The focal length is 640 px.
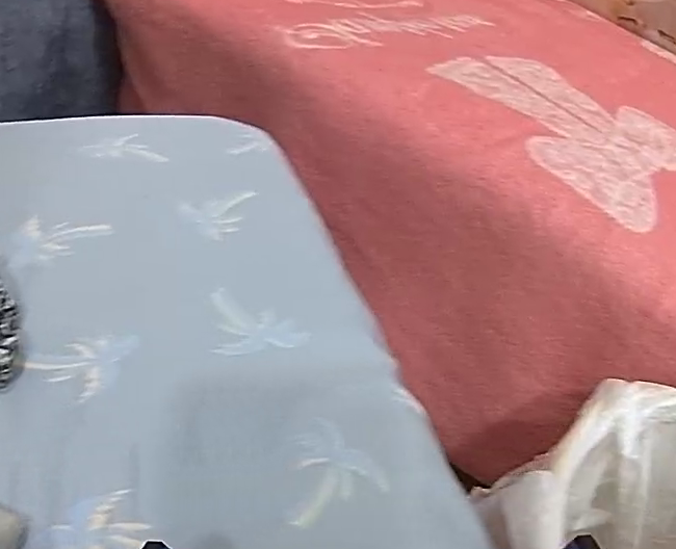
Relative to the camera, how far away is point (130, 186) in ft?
1.190

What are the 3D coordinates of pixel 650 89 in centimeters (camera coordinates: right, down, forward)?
(35.2, -22.5, 65.5)

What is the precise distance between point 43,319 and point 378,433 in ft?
0.532

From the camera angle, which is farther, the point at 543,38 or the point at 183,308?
the point at 543,38

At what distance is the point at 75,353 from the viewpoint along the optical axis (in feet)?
0.866

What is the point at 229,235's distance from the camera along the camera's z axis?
1.146 ft

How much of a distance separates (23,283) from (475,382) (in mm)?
306

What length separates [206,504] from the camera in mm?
225

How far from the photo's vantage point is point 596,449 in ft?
0.936

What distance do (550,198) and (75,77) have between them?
1.800 ft

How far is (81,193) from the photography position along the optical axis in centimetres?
34.8

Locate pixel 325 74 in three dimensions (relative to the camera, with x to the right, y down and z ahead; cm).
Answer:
(-1.1, -15.1, 46.5)

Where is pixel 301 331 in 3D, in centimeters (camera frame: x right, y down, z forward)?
(-1.8, 2.7, 30.6)

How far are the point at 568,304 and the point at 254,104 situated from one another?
0.967 ft

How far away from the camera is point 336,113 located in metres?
0.460

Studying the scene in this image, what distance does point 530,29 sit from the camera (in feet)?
2.283

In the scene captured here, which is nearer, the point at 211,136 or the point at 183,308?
the point at 183,308

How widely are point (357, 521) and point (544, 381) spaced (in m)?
0.220

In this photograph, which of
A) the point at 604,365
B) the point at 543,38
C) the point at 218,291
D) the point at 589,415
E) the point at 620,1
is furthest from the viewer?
the point at 620,1

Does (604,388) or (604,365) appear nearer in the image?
(604,388)

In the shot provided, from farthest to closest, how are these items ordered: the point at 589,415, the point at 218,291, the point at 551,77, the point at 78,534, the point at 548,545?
the point at 551,77
the point at 218,291
the point at 589,415
the point at 548,545
the point at 78,534

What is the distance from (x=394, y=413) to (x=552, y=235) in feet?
0.572

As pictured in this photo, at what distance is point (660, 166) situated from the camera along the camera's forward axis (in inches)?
19.41
